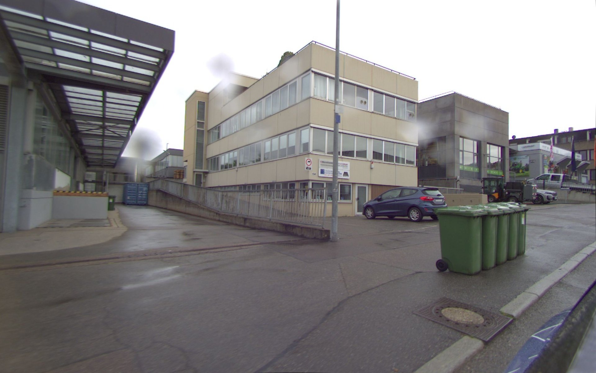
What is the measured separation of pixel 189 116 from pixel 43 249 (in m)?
33.0

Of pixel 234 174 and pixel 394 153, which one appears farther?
pixel 234 174

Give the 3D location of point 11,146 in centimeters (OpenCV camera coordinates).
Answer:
(-796, -99, 867)

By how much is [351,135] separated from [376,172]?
327 centimetres

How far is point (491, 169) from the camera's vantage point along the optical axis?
97.5 ft

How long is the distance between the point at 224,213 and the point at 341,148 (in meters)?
8.69

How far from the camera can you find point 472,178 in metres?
27.5

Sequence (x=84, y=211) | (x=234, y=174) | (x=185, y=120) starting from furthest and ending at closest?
(x=185, y=120)
(x=234, y=174)
(x=84, y=211)

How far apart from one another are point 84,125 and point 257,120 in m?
11.5

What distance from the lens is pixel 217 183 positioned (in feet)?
106

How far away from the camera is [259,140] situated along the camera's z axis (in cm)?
2409

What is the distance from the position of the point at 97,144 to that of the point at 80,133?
5.99m

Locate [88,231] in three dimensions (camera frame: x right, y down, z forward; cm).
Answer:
(-613, 138, 916)

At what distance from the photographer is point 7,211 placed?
860cm

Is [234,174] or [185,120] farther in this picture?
[185,120]

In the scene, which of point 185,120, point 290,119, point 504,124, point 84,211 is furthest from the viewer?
point 185,120

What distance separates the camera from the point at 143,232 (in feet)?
30.3

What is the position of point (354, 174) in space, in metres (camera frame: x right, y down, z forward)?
(3.89, -0.52, 19.95)

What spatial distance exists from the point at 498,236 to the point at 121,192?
4757 centimetres

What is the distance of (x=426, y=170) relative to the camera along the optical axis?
28843 mm

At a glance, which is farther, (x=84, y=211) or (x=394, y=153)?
(x=394, y=153)

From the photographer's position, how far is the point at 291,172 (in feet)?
64.9

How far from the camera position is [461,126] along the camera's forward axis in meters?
26.7
